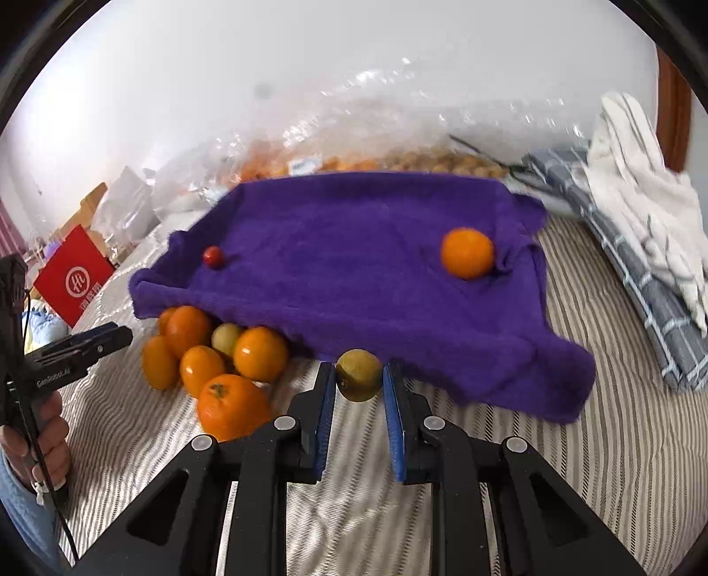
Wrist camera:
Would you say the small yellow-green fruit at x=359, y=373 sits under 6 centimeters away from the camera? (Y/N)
N
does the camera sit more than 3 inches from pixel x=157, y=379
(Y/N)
Y
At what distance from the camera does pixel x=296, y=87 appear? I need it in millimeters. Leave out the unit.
343
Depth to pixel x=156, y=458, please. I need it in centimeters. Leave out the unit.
12.4
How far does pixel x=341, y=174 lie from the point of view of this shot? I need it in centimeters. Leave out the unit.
28.9
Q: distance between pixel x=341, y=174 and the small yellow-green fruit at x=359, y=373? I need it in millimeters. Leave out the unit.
250
